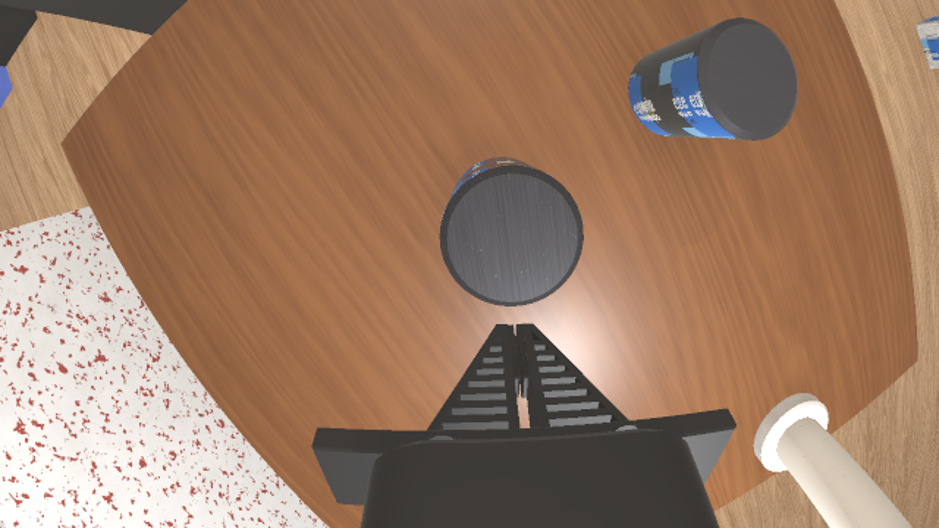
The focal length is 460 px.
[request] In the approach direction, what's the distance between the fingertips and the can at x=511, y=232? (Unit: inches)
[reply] Around 4.1 in forward.
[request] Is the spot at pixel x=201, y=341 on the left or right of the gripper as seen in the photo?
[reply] Hmm, left.
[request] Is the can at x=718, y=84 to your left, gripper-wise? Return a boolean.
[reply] false
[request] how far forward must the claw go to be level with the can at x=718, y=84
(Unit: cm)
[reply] The can at x=718, y=84 is 11.2 cm ahead.
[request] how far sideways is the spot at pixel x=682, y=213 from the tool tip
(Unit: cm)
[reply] Probably 15.4 cm to the right.
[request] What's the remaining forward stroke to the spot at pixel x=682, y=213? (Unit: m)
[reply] About 0.208 m along the axis.
